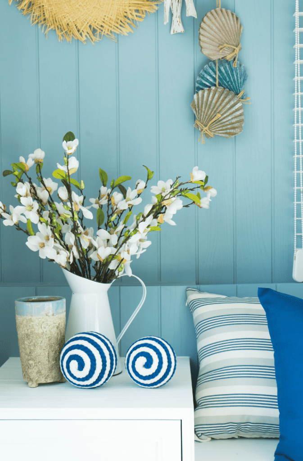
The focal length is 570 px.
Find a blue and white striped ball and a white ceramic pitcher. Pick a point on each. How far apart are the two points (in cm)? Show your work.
Blue and white striped ball: at (88, 359), depth ≈ 137.6 cm
White ceramic pitcher: at (94, 309), depth ≈ 148.8 cm
Offset in the image plane ≈ 10.4 cm
Depth offset = 148.8 - 137.6 = 11.2 cm
Distance = sqrt(offset in the image plane^2 + depth offset^2) = sqrt(10.4^2 + 11.2^2) = 15.3 cm
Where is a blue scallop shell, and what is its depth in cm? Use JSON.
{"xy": [223, 76], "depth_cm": 176.5}
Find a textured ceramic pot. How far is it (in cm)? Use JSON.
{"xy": [40, 337], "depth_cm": 140.7}
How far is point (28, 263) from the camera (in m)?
1.84
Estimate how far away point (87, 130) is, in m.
1.82
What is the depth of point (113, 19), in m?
1.78
